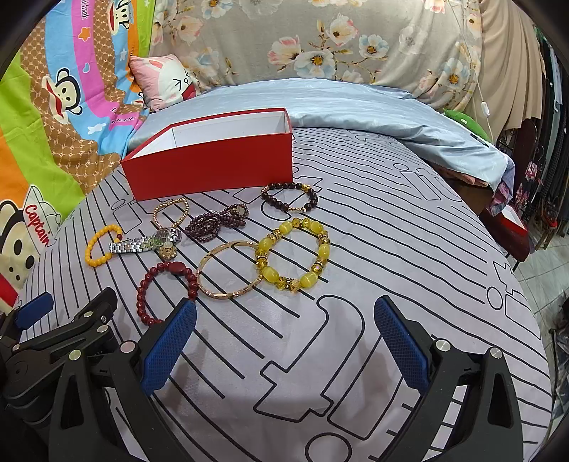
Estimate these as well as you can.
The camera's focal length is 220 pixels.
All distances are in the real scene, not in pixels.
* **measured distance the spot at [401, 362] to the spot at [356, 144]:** 38.3 cm
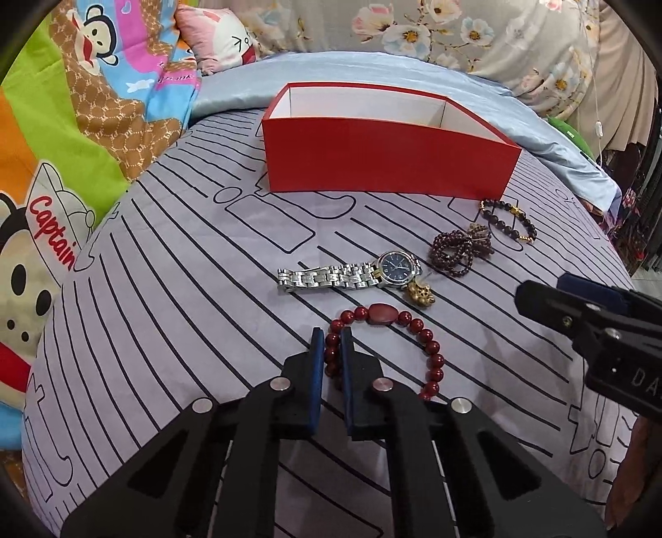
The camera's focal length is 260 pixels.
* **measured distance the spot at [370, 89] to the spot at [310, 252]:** 26.4 cm
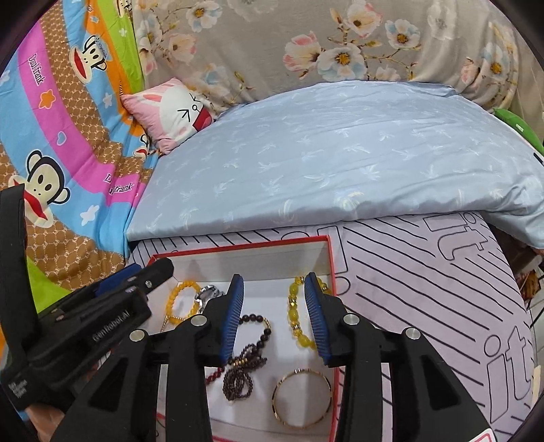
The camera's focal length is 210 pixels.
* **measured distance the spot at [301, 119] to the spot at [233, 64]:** 52.7 cm
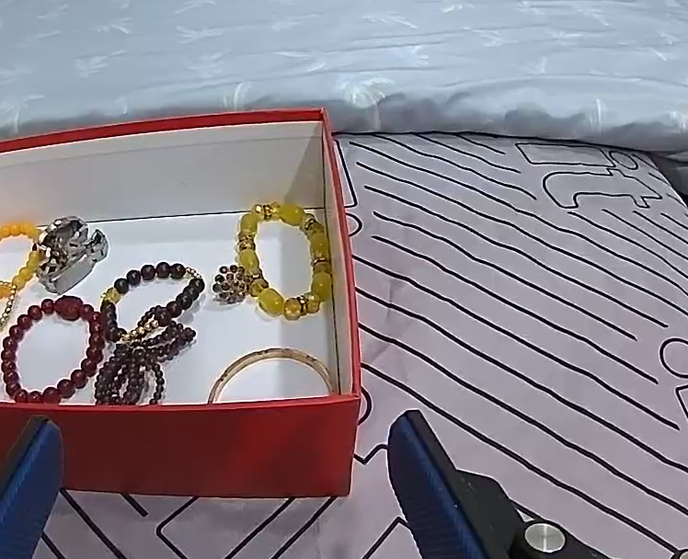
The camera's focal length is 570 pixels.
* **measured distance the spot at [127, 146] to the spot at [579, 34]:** 44.5 cm
